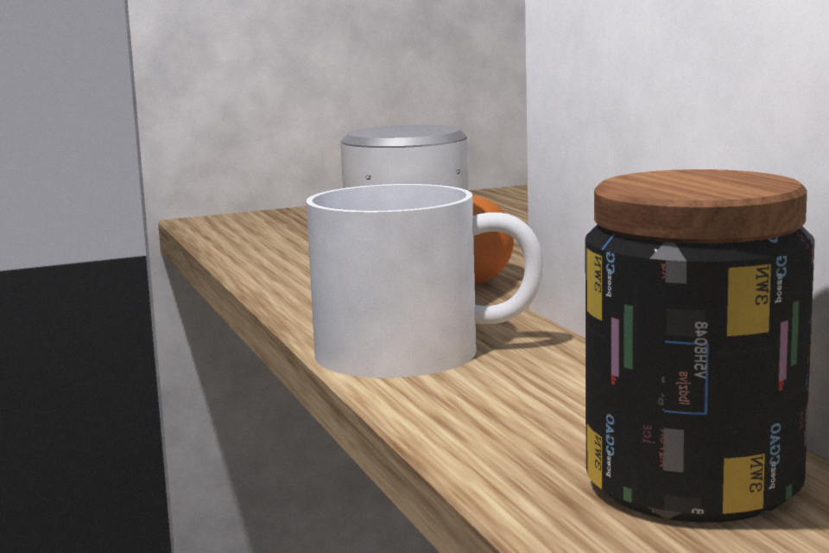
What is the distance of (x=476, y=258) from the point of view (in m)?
0.781

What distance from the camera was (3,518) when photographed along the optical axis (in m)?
2.491

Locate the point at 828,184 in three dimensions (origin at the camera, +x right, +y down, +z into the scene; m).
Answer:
(0.161, -0.036, 0.478)

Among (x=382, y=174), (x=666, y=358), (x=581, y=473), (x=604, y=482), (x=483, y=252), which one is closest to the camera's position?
(x=666, y=358)

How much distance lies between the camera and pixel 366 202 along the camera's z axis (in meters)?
0.684

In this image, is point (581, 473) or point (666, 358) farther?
point (581, 473)

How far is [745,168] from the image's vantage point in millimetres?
526

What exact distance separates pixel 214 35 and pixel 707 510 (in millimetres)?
753

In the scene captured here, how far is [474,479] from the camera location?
489mm

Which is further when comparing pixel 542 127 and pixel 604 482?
pixel 542 127

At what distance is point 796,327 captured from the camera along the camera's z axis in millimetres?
432

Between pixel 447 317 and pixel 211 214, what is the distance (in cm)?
52.2

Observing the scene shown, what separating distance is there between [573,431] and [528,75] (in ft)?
0.819

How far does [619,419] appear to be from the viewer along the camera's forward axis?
0.445m

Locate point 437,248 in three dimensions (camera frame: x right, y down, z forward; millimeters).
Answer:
(11, -14, 614)

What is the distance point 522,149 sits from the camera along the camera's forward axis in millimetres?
1200

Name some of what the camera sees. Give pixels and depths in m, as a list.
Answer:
- mug (404,277): 0.611 m

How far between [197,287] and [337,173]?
9.58 inches
